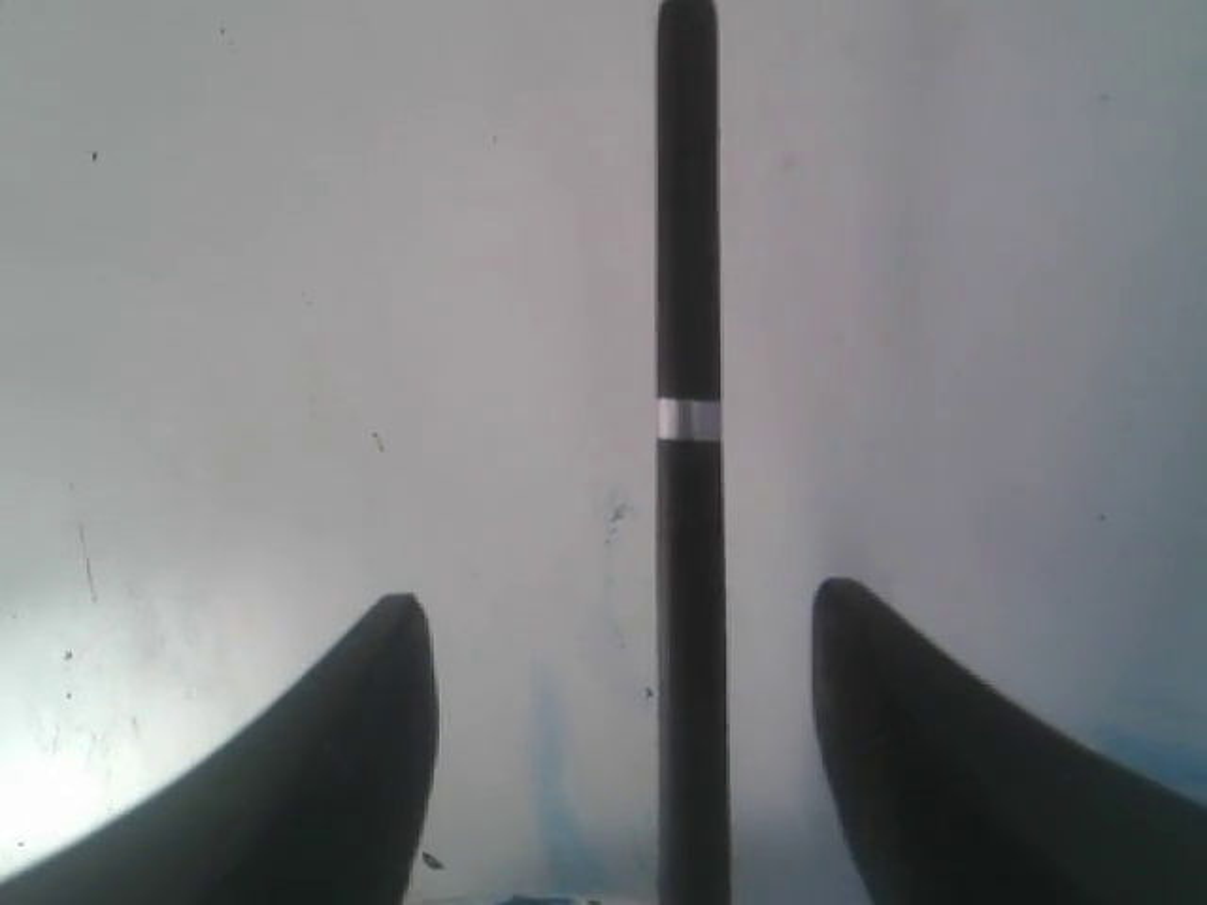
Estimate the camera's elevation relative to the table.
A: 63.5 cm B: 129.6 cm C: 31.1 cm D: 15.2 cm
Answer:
D
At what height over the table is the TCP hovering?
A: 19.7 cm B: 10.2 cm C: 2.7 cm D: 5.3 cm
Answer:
D
